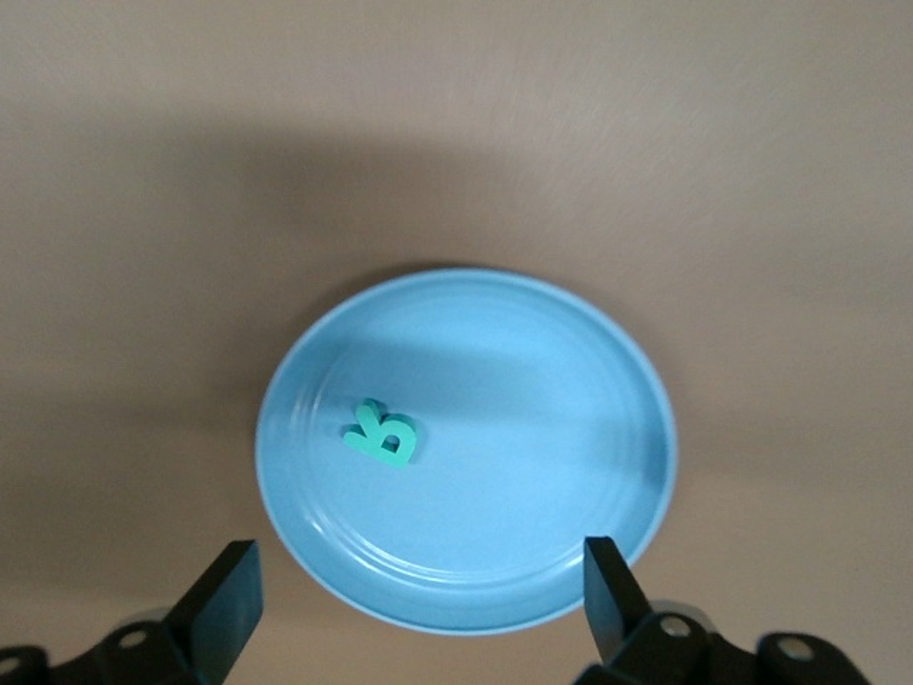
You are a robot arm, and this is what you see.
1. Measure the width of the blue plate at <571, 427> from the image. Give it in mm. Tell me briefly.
197 mm
